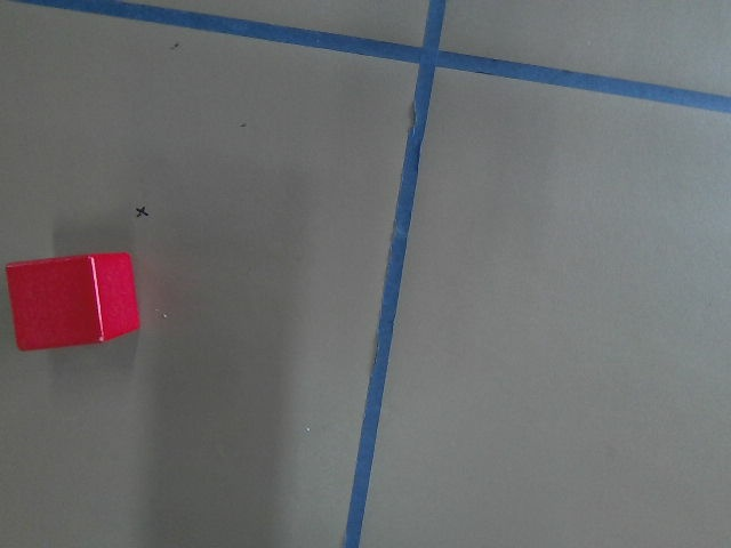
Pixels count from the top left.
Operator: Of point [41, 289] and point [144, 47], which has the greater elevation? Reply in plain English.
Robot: It's point [41, 289].
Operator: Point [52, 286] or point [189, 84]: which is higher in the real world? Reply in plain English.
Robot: Point [52, 286] is higher.
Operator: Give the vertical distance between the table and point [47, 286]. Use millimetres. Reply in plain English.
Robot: It's 47 millimeters up.
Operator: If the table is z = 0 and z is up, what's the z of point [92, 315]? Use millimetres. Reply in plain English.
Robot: Its height is 48 millimeters.
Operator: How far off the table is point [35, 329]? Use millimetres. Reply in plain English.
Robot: It's 47 millimeters up.
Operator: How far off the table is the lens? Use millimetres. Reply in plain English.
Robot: The camera is at 341 millimeters.
